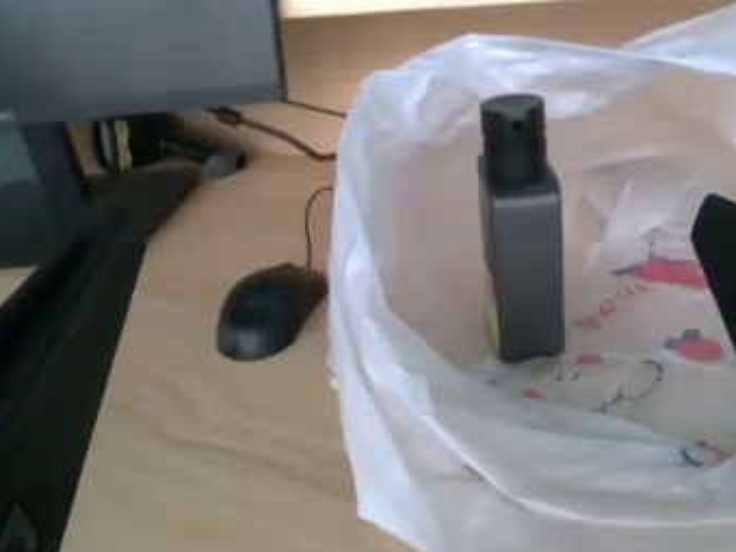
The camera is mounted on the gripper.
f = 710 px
[request] Out of the bottle at pixel (518, 241) and point (159, 74), which is closer in?
[reply] The bottle at pixel (518, 241) is closest.
[request] What is the distance between the camera and point (141, 444)?
[reply] It's about 0.371 m away.
[request] Does the gap between the lens and point (241, 286) exceed 0.3 m? (Y/N)
[reply] Y
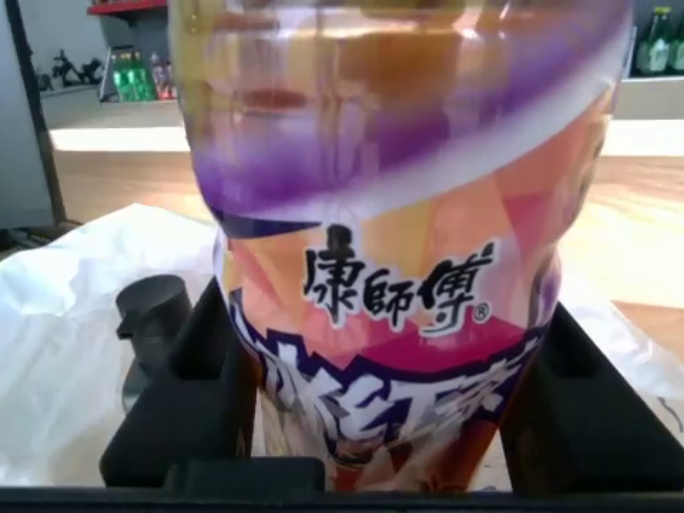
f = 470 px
[request] Out of point (156, 321) and point (460, 406), which is closer in?
[reply] Point (460, 406) is closest.
[request] What is the distance between the camera and point (640, 470)?
[reply] It's about 0.066 m away.
[request] Does the gap between the lens and the dark bottle at pixel (151, 321) exceed 0.09 m? (Y/N)
[reply] Y
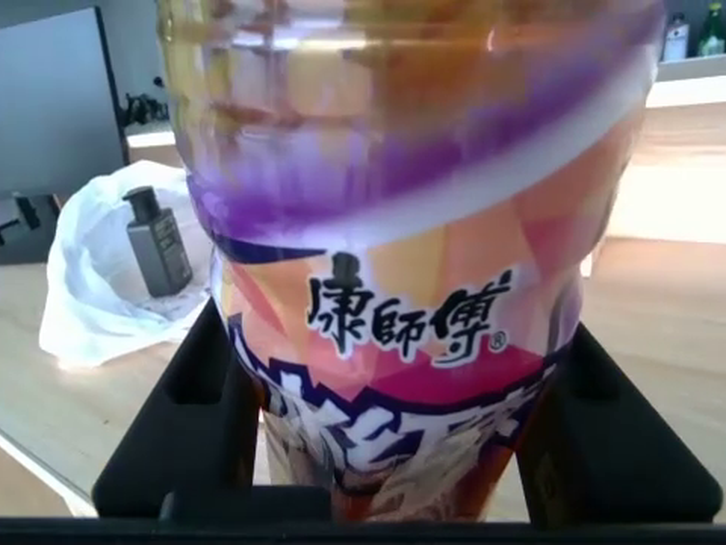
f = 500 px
[request] Out of point (53, 477) and the bottle at pixel (419, 259), which is closer in?
[reply] The bottle at pixel (419, 259) is closest.
[request] What is the distance between the camera and point (691, 238)?
[reply] It's about 0.519 m away.
[request] Does the gap between the lens and point (583, 479) exceed 0.04 m? (Y/N)
[reply] Y
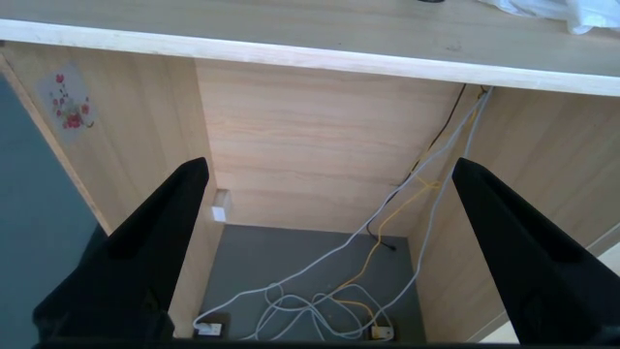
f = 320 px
[request] Out of point (263, 187) and point (45, 36), which is closer in?
[reply] Point (45, 36) is closest.
[request] What is the distance between the camera and point (368, 276)?
[reply] It's about 1.137 m away.
[request] Does the gap between the lens and point (24, 33) exceed 0.4 m? (Y/N)
[reply] N
